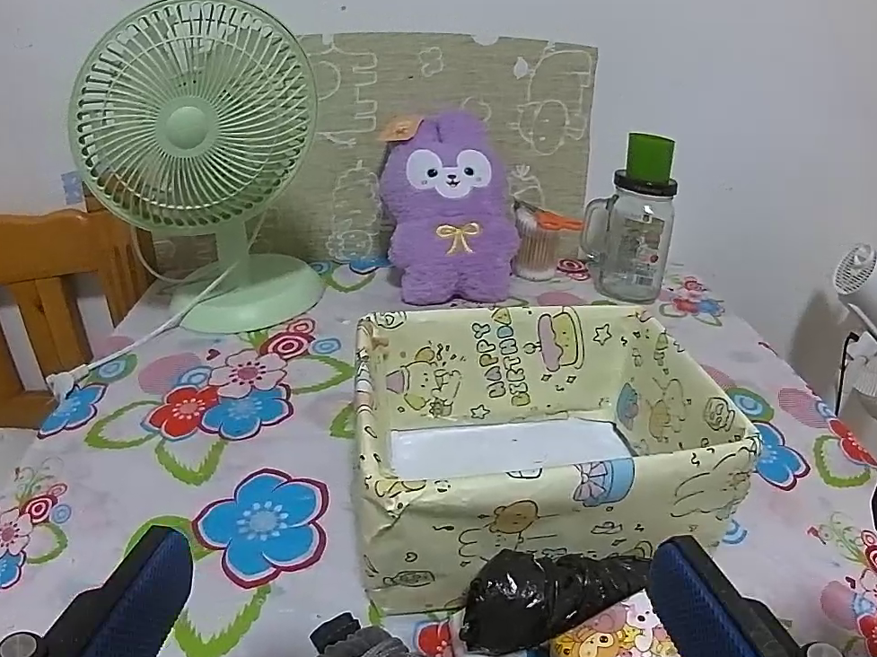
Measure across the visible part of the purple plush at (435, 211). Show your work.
True size ≈ 14.0 cm
Opposite edges: (386, 220), (512, 199)
Size in the image = sqrt((512 - 386)^2 + (220 - 199)^2) = 128 px
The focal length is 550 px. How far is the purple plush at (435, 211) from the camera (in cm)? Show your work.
Distance = focal length * true size / size in the image = 550 * 14.0 / 128 = 60.2 cm
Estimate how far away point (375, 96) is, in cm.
58.6
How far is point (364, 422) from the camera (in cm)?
25.0
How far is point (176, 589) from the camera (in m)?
0.091
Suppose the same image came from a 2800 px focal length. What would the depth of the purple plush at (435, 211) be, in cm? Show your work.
Distance = focal length * true size / size in the image = 2800 * 14.0 / 128 = 306.2 cm
